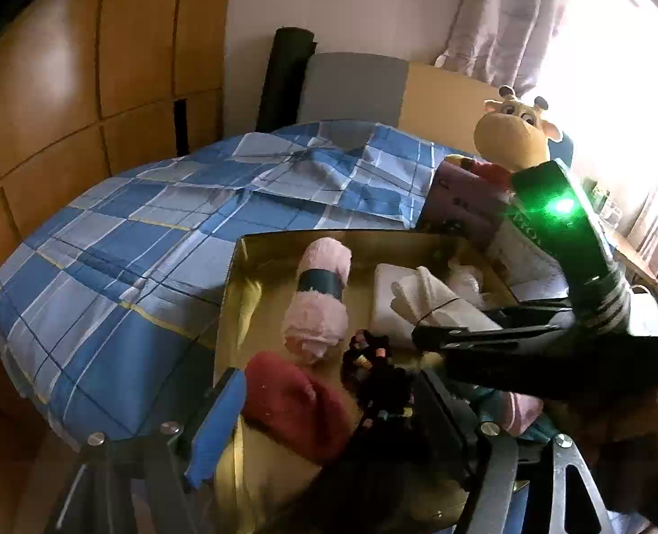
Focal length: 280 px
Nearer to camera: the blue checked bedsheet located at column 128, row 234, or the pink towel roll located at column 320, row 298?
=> pink towel roll
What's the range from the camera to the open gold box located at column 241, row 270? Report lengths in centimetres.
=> 27.6
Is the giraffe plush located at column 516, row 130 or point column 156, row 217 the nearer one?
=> giraffe plush located at column 516, row 130
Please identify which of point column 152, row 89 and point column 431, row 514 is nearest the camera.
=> point column 431, row 514
